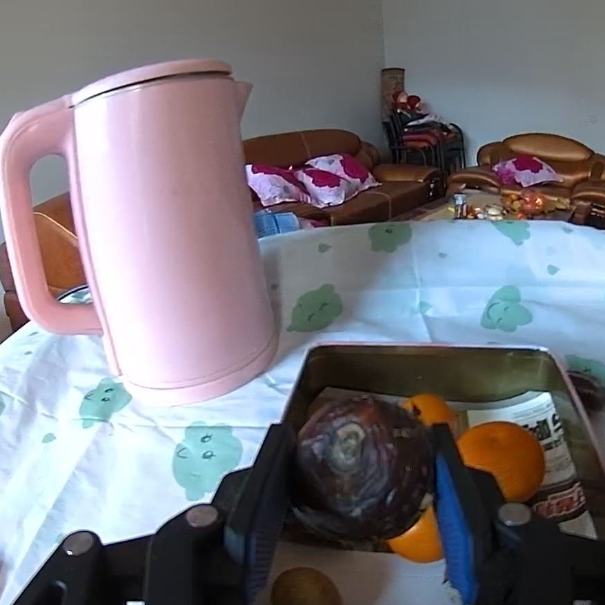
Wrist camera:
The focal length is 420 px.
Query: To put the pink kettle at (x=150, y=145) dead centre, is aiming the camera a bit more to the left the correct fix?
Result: Yes.
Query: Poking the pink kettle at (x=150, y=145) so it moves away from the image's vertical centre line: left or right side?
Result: Right.
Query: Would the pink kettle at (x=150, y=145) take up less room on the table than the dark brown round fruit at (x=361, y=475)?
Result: No.
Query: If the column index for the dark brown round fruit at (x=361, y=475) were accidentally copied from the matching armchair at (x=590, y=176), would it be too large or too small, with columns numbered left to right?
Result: Too large.
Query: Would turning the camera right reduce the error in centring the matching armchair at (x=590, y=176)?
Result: Yes.
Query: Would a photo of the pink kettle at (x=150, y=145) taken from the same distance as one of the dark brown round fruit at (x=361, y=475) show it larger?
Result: Yes.
